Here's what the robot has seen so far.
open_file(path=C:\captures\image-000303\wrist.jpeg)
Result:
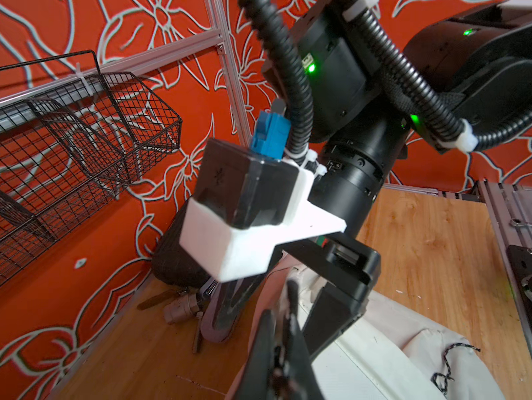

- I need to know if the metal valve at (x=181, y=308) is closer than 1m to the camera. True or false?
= True.
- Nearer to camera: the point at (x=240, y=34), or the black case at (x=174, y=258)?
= black case at (x=174, y=258)
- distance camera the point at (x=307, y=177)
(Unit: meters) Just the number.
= 0.096
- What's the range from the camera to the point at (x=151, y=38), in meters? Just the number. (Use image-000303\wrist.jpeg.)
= 0.488
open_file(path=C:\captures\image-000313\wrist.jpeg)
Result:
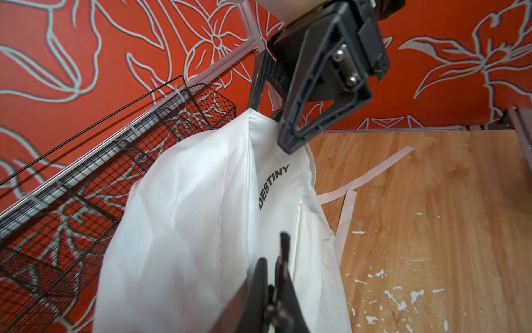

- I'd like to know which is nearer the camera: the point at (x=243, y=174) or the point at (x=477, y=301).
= point at (x=243, y=174)
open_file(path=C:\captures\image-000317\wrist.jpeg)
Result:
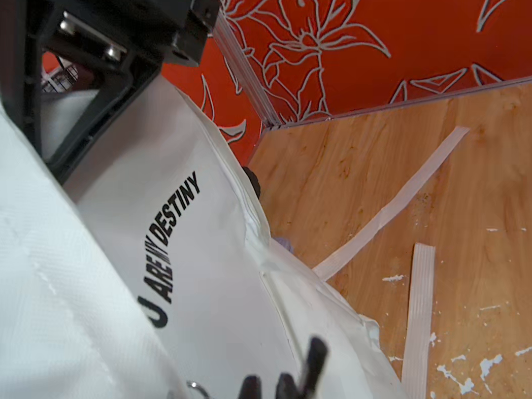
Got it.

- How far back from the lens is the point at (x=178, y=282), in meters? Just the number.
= 0.181
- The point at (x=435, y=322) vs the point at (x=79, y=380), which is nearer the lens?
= point at (x=79, y=380)
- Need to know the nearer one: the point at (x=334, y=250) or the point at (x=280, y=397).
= point at (x=280, y=397)
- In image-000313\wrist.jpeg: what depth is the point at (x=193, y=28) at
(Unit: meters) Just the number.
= 0.556
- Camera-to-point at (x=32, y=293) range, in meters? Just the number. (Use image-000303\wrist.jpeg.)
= 0.401
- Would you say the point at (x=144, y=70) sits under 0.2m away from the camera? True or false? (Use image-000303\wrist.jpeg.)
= False.
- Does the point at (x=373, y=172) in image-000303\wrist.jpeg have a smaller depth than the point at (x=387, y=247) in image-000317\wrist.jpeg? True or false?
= True.
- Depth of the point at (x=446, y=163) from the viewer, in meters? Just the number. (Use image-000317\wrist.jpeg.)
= 0.556
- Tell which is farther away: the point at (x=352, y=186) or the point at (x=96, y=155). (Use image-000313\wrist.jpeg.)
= point at (x=352, y=186)
